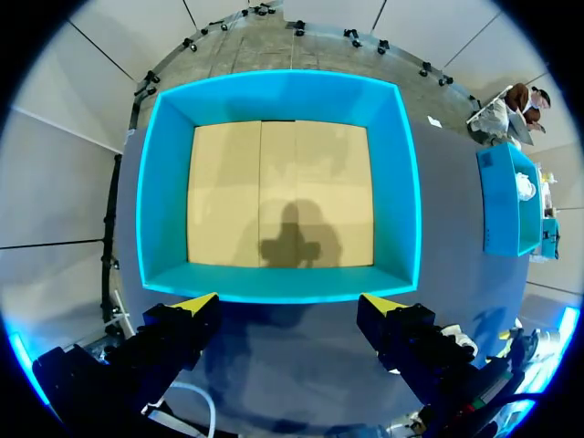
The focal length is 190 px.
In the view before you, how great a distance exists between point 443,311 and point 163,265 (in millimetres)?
632

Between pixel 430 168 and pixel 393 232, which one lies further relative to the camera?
pixel 430 168

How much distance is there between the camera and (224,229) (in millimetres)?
337

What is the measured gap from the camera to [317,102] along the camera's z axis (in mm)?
276

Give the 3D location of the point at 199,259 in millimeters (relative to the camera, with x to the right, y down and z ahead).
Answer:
(-174, 69, 336)

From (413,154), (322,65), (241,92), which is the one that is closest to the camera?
(413,154)

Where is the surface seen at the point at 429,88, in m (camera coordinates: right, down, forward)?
(1.313, -1.272, 1.120)

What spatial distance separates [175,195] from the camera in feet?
0.97

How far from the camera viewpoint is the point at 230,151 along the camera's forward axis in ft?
1.10

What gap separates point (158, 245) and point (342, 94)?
0.37 metres

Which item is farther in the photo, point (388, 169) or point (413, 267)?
point (388, 169)

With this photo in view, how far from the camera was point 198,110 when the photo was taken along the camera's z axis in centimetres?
27.9

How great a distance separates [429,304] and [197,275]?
49.7 centimetres

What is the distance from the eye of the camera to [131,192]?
33.8 centimetres

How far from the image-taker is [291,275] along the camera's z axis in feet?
0.96

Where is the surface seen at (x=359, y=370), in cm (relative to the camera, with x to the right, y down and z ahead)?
(16.6, 35.6, 34.3)

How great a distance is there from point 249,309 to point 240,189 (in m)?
0.23

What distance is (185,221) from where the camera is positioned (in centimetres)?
33.6

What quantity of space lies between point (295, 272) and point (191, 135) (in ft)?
1.09

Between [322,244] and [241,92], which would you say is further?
[322,244]

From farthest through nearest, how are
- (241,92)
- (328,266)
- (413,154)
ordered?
1. (328,266)
2. (241,92)
3. (413,154)

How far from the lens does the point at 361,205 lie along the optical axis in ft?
1.11

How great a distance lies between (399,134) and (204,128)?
35.7 cm
